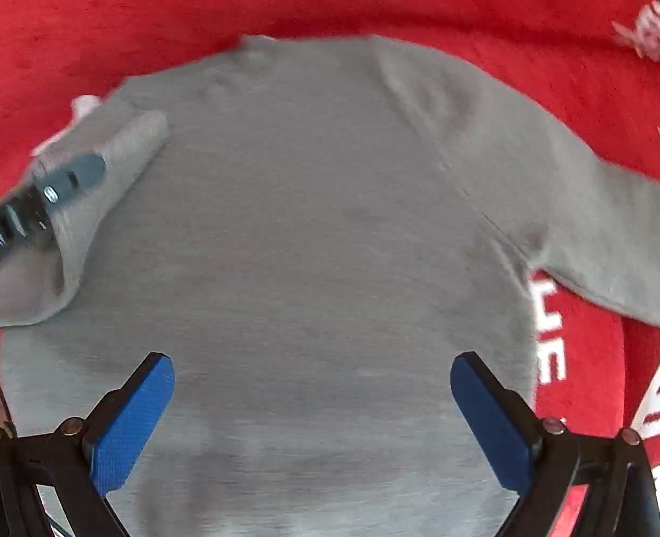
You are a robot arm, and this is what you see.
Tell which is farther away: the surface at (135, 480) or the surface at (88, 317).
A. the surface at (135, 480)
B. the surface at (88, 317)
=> B
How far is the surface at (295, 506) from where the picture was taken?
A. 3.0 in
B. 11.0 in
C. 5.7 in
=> C
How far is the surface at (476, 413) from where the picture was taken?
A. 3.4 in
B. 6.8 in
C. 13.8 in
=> A
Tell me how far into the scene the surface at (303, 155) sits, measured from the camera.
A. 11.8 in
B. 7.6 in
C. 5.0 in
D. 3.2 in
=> B
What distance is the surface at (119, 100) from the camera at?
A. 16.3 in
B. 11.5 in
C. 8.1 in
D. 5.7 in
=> C
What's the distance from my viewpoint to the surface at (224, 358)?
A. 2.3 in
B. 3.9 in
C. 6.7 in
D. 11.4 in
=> C
